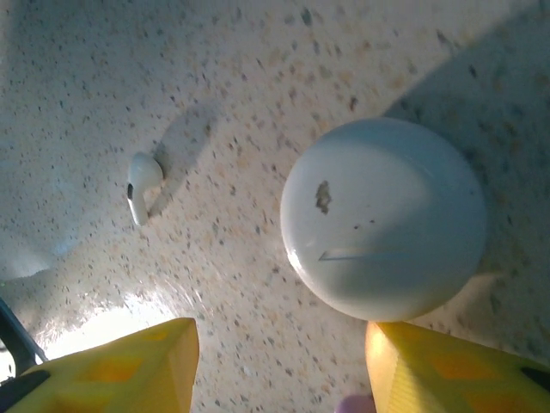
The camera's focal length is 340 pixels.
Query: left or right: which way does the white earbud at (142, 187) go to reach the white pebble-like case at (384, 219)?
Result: Right
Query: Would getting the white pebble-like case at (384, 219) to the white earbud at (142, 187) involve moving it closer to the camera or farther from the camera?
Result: Farther
